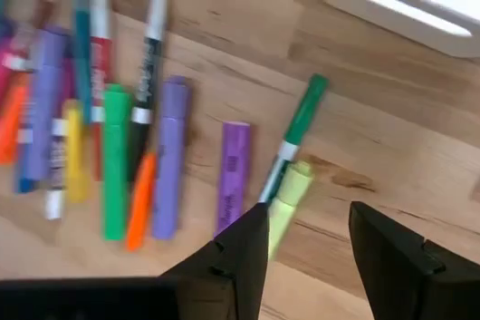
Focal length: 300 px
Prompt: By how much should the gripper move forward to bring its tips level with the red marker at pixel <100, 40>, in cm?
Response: approx. 12.7 cm

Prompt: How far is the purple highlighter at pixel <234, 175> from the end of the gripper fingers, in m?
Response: approx. 0.105 m

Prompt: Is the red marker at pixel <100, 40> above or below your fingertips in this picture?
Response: above

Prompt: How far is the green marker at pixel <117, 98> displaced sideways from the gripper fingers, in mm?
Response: 130 mm left

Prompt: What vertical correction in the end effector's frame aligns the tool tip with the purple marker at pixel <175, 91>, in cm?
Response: 3.1 cm up

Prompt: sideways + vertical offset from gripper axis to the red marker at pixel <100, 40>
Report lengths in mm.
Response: 141 mm left and 64 mm up

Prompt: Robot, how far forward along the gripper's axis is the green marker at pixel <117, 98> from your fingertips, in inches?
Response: approx. 4.5 in

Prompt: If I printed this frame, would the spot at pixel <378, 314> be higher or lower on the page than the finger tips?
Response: lower

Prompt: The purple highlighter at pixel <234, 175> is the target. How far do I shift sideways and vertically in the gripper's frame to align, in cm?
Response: 4.6 cm left and 2.4 cm down

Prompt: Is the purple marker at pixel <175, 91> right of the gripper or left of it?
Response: left

